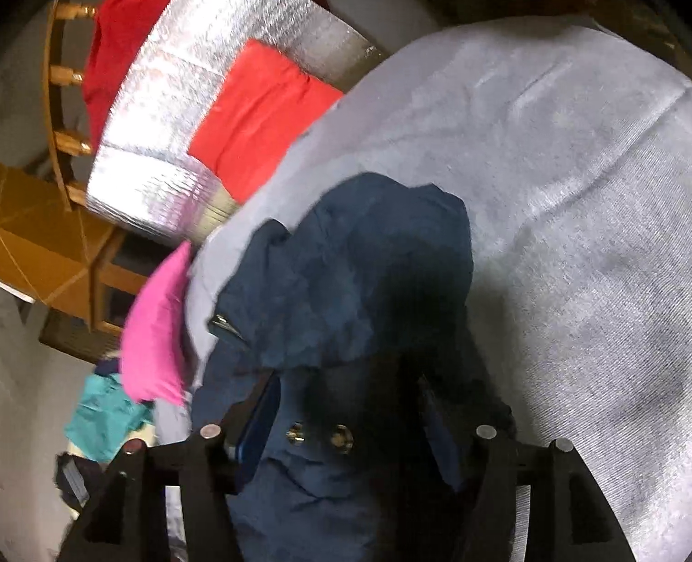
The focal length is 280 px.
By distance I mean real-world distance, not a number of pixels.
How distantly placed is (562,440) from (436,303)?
0.088 meters

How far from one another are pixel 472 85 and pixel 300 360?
0.296 metres

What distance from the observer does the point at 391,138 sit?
27.1cm

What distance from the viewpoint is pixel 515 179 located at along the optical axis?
5.94 inches

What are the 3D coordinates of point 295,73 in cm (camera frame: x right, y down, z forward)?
(-12.0, -50.3, 53.9)

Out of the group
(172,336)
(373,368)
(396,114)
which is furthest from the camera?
(172,336)

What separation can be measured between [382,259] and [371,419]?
0.084 m

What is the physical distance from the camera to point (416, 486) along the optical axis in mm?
97

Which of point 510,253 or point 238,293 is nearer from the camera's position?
point 510,253

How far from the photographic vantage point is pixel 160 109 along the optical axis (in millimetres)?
609

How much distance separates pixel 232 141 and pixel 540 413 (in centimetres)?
80.0

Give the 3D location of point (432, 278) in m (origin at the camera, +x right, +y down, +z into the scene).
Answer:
(0.043, -0.002, 0.137)

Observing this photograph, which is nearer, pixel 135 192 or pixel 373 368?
pixel 373 368

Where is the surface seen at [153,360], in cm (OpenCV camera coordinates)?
(-43.9, 17.2, 51.6)

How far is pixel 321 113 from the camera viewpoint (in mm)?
553

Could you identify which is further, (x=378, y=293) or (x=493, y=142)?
(x=493, y=142)

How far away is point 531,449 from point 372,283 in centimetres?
11.6

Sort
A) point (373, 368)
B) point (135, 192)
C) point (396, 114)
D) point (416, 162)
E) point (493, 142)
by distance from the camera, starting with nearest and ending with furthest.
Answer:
point (373, 368), point (493, 142), point (416, 162), point (396, 114), point (135, 192)

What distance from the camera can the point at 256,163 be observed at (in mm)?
636

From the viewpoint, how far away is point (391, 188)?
17.8cm

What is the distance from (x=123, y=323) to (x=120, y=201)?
0.542 meters

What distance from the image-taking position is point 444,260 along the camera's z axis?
13.7 cm

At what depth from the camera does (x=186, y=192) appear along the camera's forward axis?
853 mm
